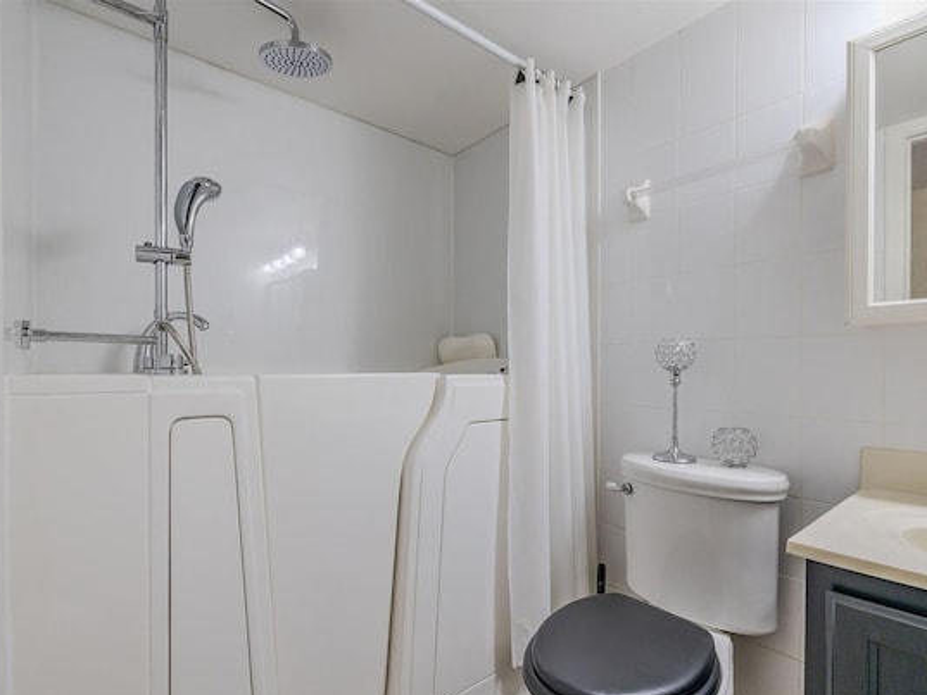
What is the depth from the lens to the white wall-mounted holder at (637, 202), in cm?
157.6
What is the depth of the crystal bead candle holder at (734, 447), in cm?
129.8
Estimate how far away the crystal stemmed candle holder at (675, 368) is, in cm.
139.9
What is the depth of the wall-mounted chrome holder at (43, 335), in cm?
121.6
